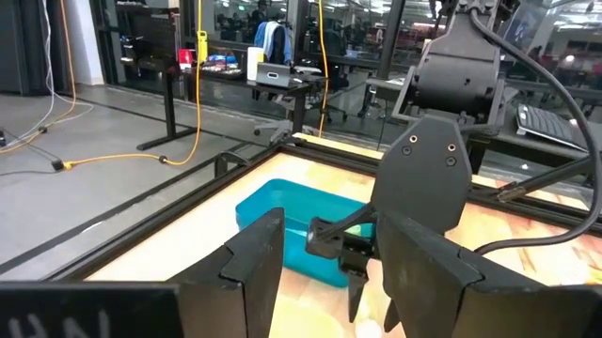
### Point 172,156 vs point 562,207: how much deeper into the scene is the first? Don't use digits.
Two hundred twenty-three centimetres.

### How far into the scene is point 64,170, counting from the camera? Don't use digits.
Two hundred forty centimetres.

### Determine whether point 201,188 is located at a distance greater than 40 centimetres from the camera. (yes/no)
Yes.

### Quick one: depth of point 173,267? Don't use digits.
Forty centimetres.

